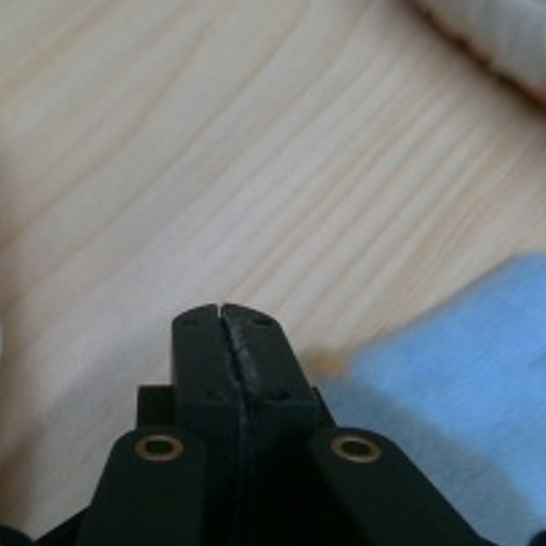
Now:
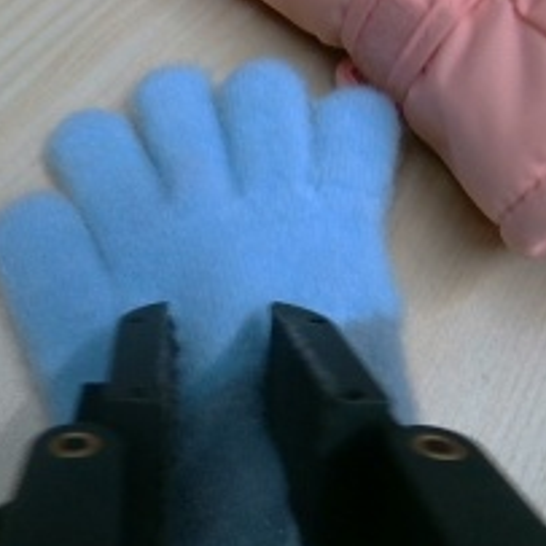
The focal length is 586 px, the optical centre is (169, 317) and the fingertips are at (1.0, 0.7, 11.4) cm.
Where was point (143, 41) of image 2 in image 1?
[510, 224]
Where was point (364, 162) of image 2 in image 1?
out of view
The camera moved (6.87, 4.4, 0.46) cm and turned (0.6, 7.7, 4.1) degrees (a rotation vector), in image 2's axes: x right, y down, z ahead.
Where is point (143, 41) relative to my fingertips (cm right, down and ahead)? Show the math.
In image 1: (510, 224)
Lens distortion: small
Without the rotation = (510, 224) rotated by (-0.6, -7.7, -4.1) degrees = (405, 216)
Disparity in x = 405 - 143 = 262 px
Pixels from centre = 405 - 169 = 236 px
Depth = (focal length · move right - pixels from centre · move ahead) / disparity = (586 · 6.87 - 236 · 0.46) / 262 = (4025.82 - 108.56) / 262 = 3917.26 / 262 = 15.0 cm
Right of the camera = (x - centre x) · depth / focal length = (143 - 169) · 15.0 / 586 = -0.7 cm
Down from the camera = (y - centre y) · depth / focal length = (41 - 317) · 15.0 / 586 = -7.1 cm
Offset = (right, down, depth) - fingertips = (-0.7, -7.1, 15.0) - (1.0, 0.7, 11.4) = (-1.7, -7.8, 3.6) cm
Would the fingertips close on that exact spot? no
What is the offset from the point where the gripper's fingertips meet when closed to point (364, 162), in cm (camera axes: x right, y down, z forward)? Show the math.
In image 1: out of view, so can't triangulate
Estimated depth ≈ 11.6 cm
Right of the camera = (x - centre x) · depth / focal length = (364 - 169) · 11.6 / 586 = 3.9 cm
Down from the camera = (y - centre y) · depth / focal length = (162 - 317) · 11.6 / 586 = -3.1 cm
Offset = (right, down, depth) - fingertips = (3.9, -3.1, 11.6) - (1.0, 0.7, 11.4) = (2.9, -3.8, 0.2) cm
Would the fingertips close on that exact spot? no
